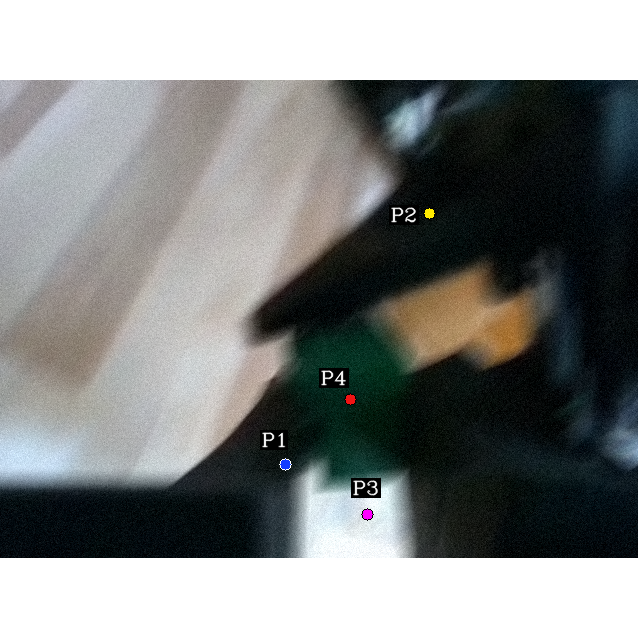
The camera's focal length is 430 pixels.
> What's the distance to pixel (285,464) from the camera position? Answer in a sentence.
Looking through the camera, pixel (285,464) is about 65 mm away.
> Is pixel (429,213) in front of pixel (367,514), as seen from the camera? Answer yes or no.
Yes.
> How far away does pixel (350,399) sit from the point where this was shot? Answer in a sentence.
Pixel (350,399) has a depth from the camera of 93 mm.
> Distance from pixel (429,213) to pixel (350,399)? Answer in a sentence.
A straight line from pixel (350,399) to pixel (429,213) would be 50 mm long.
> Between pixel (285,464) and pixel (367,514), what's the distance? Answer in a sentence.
The Euclidean distance from pixel (285,464) to pixel (367,514) measures 371 mm.
